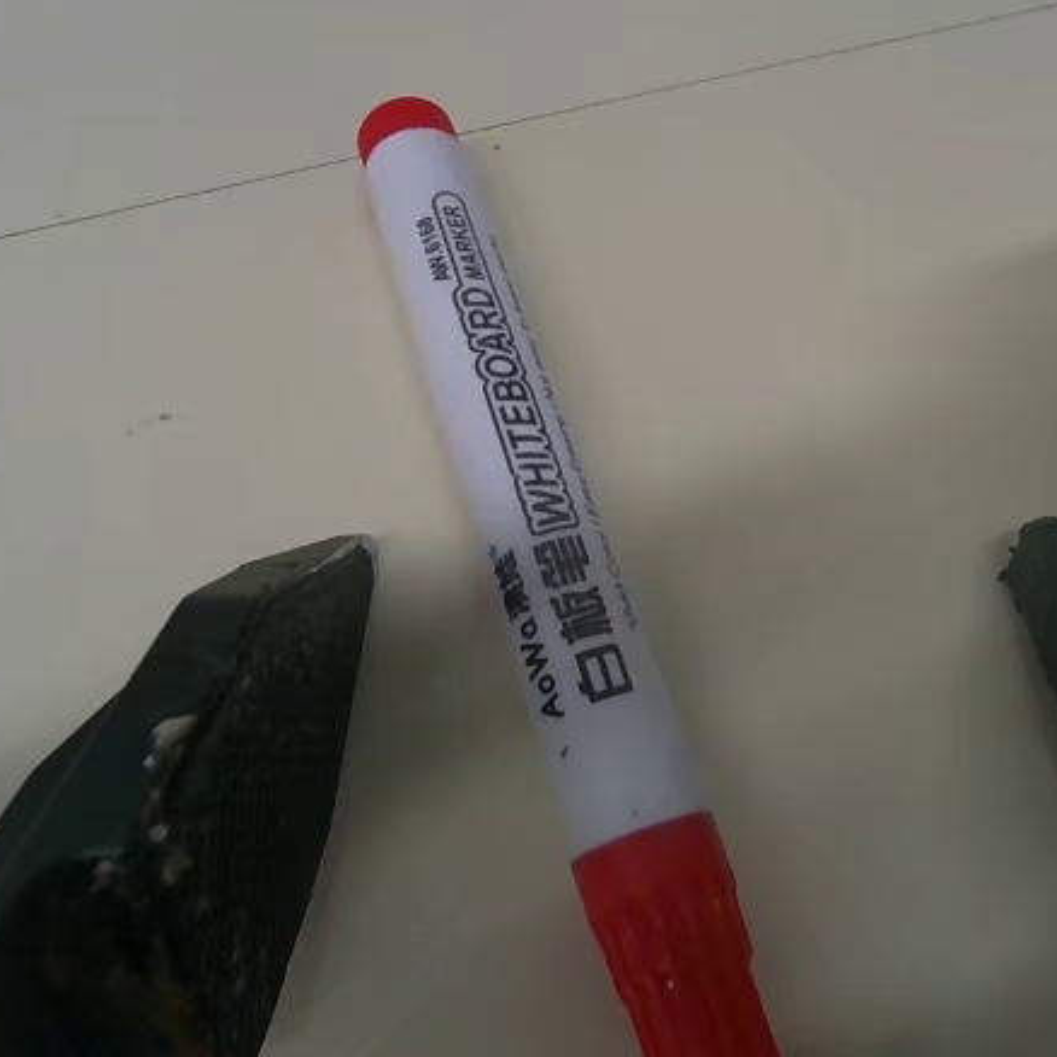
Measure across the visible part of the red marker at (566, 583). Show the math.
Physical size ≈ 1.2 cm
Endpoints: (503, 606), (616, 566)
Size in pixels = √((616 − 503)² + (606 − 566)²) = 120 px
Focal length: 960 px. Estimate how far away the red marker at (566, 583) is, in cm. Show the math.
Depth = focal length × physical size ÷ size in pixels = 960 × 1.2 ÷ 120 = 9.6 cm
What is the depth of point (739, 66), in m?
0.15
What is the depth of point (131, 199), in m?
0.13
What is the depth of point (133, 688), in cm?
6.7
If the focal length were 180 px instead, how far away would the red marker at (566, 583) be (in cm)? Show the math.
Depth = focal length × physical size ÷ size in pixels = 180 × 1.2 ÷ 120 = 1.8 cm
